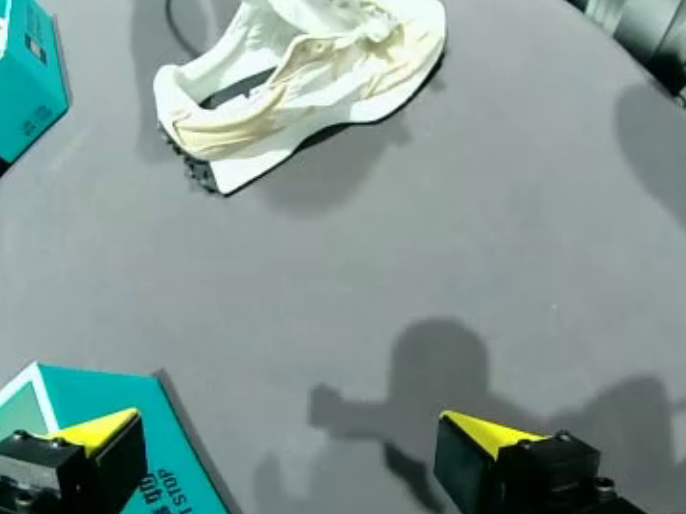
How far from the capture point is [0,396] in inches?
7.04

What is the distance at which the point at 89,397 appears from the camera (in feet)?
0.698

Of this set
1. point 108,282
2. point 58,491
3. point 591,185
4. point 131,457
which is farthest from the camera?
point 108,282

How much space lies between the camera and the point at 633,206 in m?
0.303

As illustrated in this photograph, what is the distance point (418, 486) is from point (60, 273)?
40.5cm

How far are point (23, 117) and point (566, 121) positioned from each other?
0.644 m

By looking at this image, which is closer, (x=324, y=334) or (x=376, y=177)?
(x=324, y=334)

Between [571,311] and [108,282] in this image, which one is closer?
[571,311]

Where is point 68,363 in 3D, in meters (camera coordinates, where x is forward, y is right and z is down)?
(0.328, -0.273, 0.105)

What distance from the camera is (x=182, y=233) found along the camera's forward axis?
352 millimetres

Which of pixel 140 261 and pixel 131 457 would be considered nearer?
pixel 131 457

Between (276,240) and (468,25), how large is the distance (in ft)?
1.044

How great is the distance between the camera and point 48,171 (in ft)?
1.348

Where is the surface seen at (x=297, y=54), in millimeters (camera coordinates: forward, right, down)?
(274, -31, -151)

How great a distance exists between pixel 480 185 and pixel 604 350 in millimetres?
174

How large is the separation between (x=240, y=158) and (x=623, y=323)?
360mm

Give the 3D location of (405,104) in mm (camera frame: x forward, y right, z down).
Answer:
(361, 60, -143)

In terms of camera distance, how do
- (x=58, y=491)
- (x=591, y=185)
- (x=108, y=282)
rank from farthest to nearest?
(x=108, y=282)
(x=591, y=185)
(x=58, y=491)

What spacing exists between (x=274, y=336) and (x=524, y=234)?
218 mm

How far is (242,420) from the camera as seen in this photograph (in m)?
0.295

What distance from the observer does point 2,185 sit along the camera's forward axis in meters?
0.424

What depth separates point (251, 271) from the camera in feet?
1.088

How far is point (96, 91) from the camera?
17.35 inches
